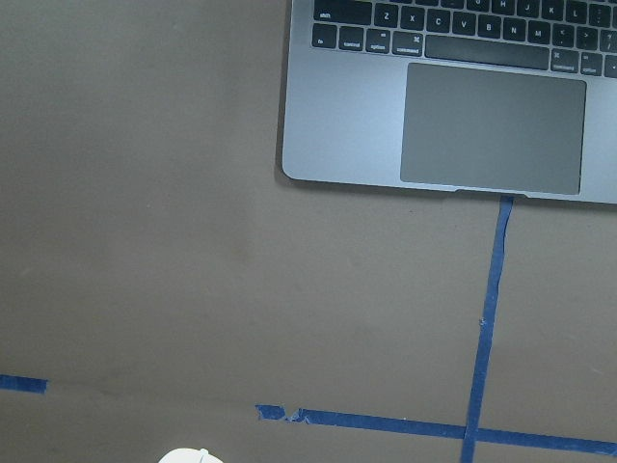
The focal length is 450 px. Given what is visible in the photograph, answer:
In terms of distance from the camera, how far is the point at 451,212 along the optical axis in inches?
13.02

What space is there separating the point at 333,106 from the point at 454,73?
0.09 meters

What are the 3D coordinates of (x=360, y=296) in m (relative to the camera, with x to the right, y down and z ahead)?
(0.037, 0.045, 0.326)

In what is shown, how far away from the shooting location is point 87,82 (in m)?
0.31

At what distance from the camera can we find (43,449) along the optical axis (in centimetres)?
30.8

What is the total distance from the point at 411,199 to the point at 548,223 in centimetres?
10.6

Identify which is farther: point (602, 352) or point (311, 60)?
point (602, 352)

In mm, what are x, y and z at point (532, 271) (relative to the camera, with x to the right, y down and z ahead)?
(167, 28, 336)

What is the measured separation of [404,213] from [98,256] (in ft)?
0.72

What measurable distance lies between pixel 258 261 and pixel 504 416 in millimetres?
216

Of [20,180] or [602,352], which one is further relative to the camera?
[602,352]

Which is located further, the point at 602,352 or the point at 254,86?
the point at 602,352

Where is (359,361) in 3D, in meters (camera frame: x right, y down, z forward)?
(0.036, 0.092, 0.326)

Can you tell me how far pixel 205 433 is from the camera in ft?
1.04

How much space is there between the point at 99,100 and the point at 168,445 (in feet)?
0.81

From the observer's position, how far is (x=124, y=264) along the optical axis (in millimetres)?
313

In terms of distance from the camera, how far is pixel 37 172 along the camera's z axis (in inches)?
12.10

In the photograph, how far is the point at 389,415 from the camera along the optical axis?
328 millimetres

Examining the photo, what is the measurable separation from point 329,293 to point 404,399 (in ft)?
0.32

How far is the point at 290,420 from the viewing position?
32.2 cm

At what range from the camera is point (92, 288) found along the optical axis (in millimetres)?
311
